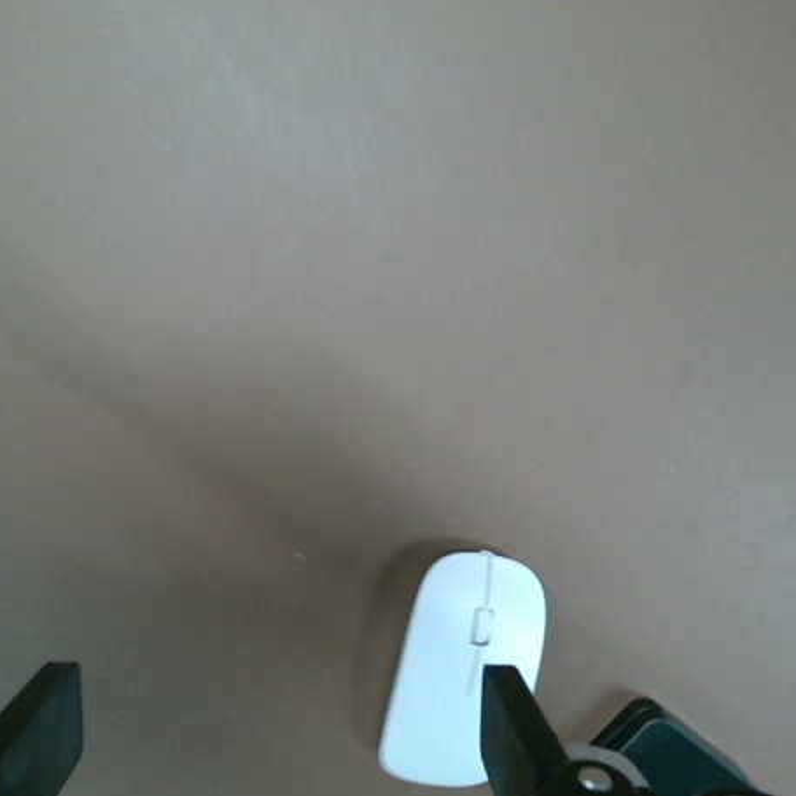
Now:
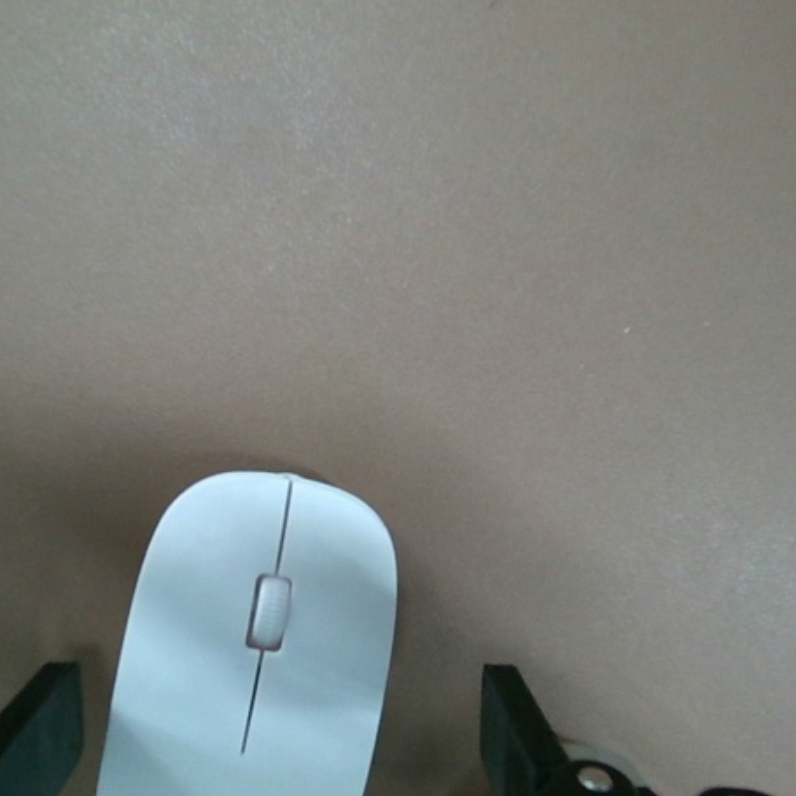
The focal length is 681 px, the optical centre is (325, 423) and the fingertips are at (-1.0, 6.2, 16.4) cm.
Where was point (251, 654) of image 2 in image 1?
[472, 647]
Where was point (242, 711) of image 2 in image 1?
[467, 675]
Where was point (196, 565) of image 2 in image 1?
[442, 602]
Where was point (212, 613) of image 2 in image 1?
[451, 626]
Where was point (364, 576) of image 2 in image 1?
[529, 609]
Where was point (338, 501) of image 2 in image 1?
[515, 568]
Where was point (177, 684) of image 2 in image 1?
[432, 662]
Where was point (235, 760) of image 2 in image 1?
[463, 699]
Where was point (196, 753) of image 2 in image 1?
[442, 696]
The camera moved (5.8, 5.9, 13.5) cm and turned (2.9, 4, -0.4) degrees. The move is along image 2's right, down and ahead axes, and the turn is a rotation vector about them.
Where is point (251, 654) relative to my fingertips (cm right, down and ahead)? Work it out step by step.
In image 1: (472, 647)
Lens distortion: small
With the camera's turn undone = (472, 647) rotated by (-2.9, -4, 0.4) degrees = (423, 684)
Shift in x = 423 - 251 = 172 px
Pixels from centre = 423 - 325 = 98 px
Depth = (focal length × move right - pixels from centre × move ahead) / shift = (681 × 5.8 - 98 × 13.5) / 172 = (3949.8 - 1323) / 172 = 2626.8 / 172 = 15.3 cm
Right of the camera = (x - centre x) × depth / focal length = (251 - 325) × 15.3 / 681 = -1.7 cm
Down from the camera = (y - centre y) × depth / focal length = (654 - 423) × 15.3 / 681 = 5.2 cm
From the fingertips = (right, down, depth) - fingertips = (-1.7, 5.2, 15.3) - (-1.0, 6.2, 16.4) = (-0.7, -1.0, -1.1) cm
Between the fingers? maybe
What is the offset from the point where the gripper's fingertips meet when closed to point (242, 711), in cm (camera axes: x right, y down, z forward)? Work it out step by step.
In image 1: (467, 675)
Lens distortion: small
With the camera's turn undone = (467, 675) rotated by (-2.9, -4, 0.4) degrees = (418, 712)
Shift in x = 418 - 242 = 176 px
Pixels from centre = 418 - 325 = 93 px
Depth = (focal length × move right - pixels from centre × move ahead) / shift = (681 × 5.8 - 93 × 13.5) / 176 = (3949.8 - 1255.5) / 176 = 2694.3 / 176 = 15.3 cm
Right of the camera = (x - centre x) × depth / focal length = (242 - 325) × 15.3 / 681 = -1.9 cm
Down from the camera = (y - centre y) × depth / focal length = (711 - 423) × 15.3 / 681 = 6.5 cm
From the fingertips = (right, down, depth) - fingertips = (-1.9, 6.5, 15.3) - (-1.0, 6.2, 16.4) = (-0.9, 0.3, -1.1) cm
Between the fingers? yes
